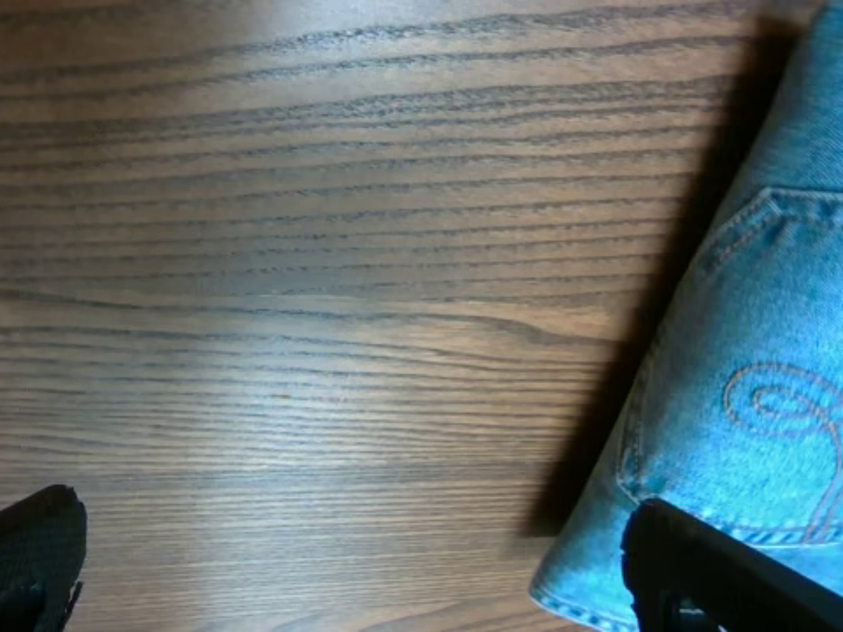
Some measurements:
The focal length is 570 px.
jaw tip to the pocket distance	16 centimetres
